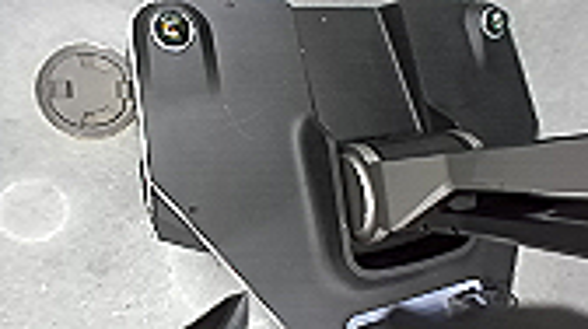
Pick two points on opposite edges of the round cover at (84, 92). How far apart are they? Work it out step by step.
Real size ≈ 18.2 cm
Endpoints: (84, 43), (84, 134)
Size in pixels = 134 − 43 = 91 px
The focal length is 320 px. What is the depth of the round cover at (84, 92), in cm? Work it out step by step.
Distance = focal length × real size ÷ size in pixels = 320 × 18.2 ÷ 91 = 64.0 cm
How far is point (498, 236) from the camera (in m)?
0.199
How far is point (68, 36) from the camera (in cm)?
63.6
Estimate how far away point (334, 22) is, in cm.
53.8
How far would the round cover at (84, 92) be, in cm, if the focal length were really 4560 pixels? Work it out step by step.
Distance = focal length × real size ÷ size in pixels = 4560 × 18.2 ÷ 91 = 912.0 cm
